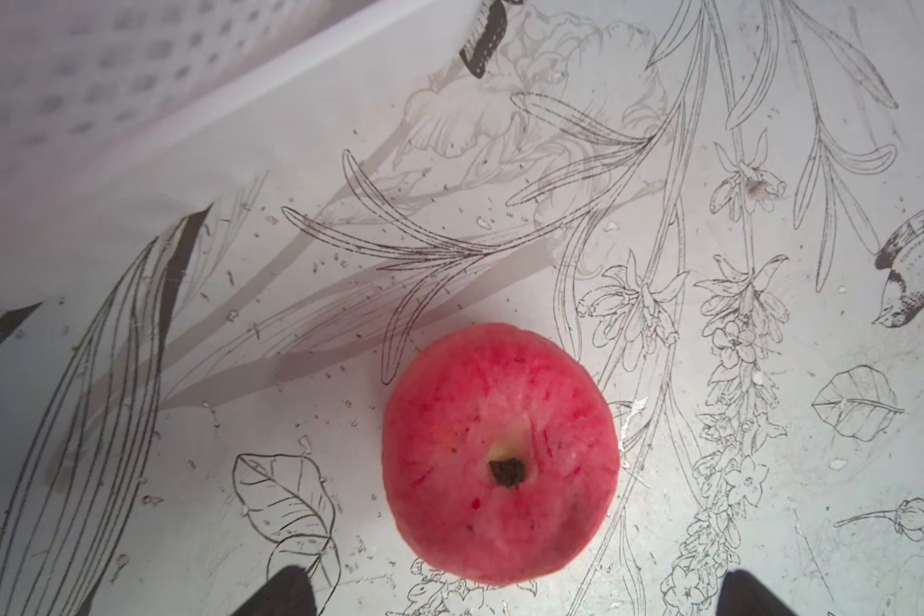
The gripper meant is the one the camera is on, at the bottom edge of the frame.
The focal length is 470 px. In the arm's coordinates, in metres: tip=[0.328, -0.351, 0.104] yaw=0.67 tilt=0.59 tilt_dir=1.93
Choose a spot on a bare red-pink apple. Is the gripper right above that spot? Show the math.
Bare red-pink apple: pixel (501, 442)
Where the gripper would land: (501, 554)
Offset right in the picture ≈ 0.000 m
Offset up in the picture ≈ 0.026 m
Picture right, in the arm's axes = (cos(yaw), sin(yaw)) = (cos(0.67), sin(0.67)) = (0.784, 0.621)
Picture up, in the arm's axes = (-sin(yaw), cos(yaw)) = (-0.621, 0.784)
Move = offset right × picture right + offset up × picture up = 0.000 × (0.784, 0.621) + 0.026 × (-0.621, 0.784) = (-0.016, 0.020) m
Target = tip + move = (0.328, -0.351) + (-0.016, 0.020) = (0.312, -0.331) m
Distance to move = √((-0.016)² + 0.020²) = 0.026 m
Lined up (within 0.02 m)? 0.026 ≥ 0.02, so no
